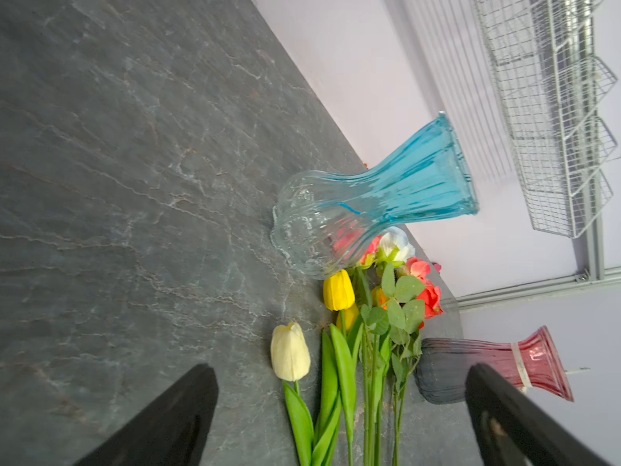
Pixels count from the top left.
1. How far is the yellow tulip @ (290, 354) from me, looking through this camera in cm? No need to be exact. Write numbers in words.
Twenty-three centimetres.
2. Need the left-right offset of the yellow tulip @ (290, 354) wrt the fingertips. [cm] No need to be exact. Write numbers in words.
Left: four centimetres.
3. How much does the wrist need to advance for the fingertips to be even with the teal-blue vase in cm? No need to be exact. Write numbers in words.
Sixteen centimetres.
